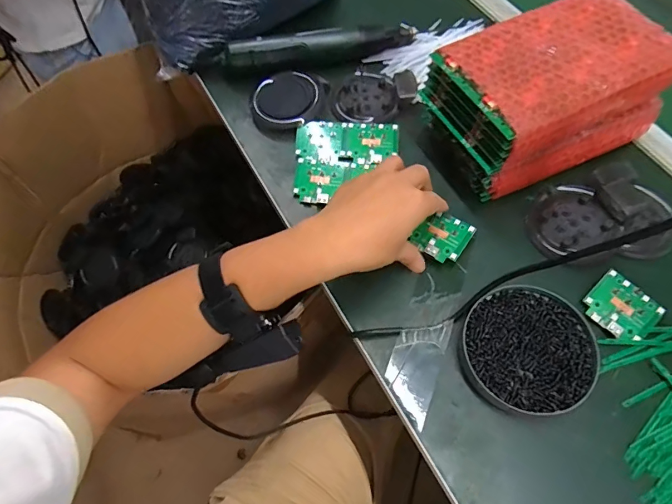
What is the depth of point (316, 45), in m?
0.508
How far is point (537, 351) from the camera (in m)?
0.364
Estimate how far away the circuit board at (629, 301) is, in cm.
39.1
